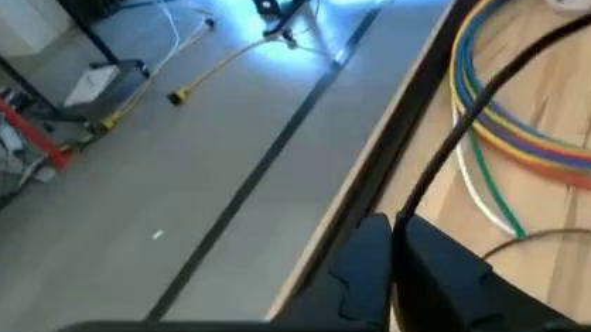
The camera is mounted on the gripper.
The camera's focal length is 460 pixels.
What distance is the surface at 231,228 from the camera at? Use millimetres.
1718 millimetres from the camera.

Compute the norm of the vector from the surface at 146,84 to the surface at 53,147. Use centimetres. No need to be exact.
Straight line: 68 centimetres.

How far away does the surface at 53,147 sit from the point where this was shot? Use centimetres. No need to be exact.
Close to 277 centimetres.

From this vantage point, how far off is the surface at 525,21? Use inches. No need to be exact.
Its depth is about 18 inches.

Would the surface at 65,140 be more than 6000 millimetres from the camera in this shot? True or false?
false

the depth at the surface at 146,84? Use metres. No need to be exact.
The depth is 3.08 metres.

